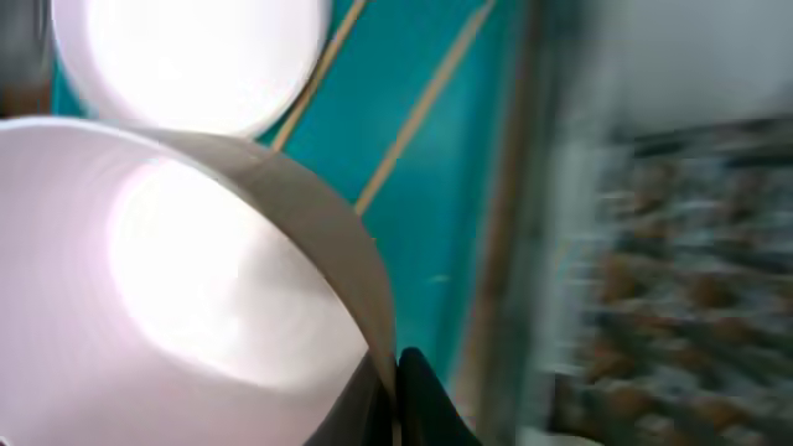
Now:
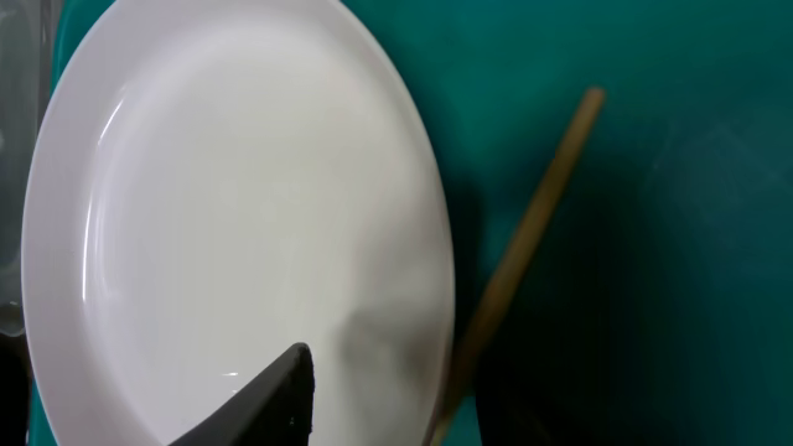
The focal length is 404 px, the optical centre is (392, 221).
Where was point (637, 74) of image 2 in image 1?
out of view
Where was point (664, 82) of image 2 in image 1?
out of view
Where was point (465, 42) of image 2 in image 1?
out of view
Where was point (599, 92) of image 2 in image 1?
out of view
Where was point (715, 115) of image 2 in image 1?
out of view
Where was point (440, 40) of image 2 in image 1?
out of view
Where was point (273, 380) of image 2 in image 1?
on the gripper
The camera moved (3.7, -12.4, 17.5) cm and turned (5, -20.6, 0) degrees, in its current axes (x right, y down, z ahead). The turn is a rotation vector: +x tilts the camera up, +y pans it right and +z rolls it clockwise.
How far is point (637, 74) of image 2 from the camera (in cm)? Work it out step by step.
Same point in image 1: out of view, so can't triangulate
Estimated depth ≈ 8.7 cm
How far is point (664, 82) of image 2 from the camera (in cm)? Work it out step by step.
Same point in image 1: out of view, so can't triangulate
Estimated depth ≈ 8.4 cm
